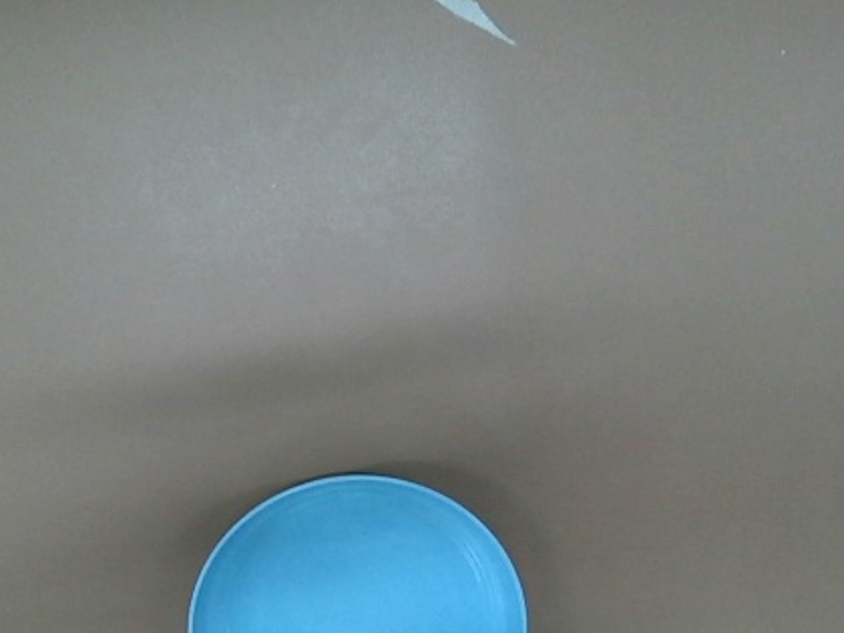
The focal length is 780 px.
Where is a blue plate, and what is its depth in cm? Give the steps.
Position in the image: (358, 615)
Edges: (189, 630), (525, 630)
Apparent span = 525 - 189 = 336 px
Physical span ≈ 19.8 cm
Distance = focal length · physical span / apparent span = 780 · 19.8 / 336 = 46.0 cm
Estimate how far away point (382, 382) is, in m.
0.45
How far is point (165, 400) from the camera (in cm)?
45.5
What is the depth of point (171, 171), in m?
0.43
